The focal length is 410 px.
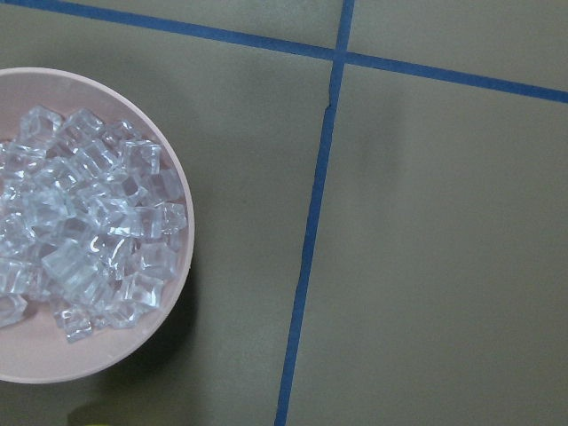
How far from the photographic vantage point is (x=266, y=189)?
363 millimetres

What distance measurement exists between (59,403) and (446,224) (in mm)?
380

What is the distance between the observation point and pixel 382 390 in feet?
1.233

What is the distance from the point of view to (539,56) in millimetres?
370

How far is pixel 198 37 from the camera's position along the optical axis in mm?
355

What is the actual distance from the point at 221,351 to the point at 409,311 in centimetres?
17.4

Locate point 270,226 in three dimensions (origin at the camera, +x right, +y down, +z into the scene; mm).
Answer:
(-13, 13, 365)

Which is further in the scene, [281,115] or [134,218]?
[281,115]

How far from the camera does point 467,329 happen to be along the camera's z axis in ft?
1.239

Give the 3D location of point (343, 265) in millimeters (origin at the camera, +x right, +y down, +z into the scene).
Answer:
(53, 49, 369)

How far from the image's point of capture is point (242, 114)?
35.9 cm

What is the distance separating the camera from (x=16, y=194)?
11.60 inches

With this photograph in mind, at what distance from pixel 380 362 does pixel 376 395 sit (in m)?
0.031

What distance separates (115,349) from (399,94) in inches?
12.12

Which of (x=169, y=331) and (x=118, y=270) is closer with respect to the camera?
(x=118, y=270)

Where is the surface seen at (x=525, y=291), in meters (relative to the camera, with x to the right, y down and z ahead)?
(0.223, 0.074, 0.379)

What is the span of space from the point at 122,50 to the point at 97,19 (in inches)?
1.32

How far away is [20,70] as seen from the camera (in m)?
0.255

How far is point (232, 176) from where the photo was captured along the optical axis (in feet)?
1.185

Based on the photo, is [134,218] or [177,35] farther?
[177,35]

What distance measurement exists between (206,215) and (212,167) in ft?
0.139
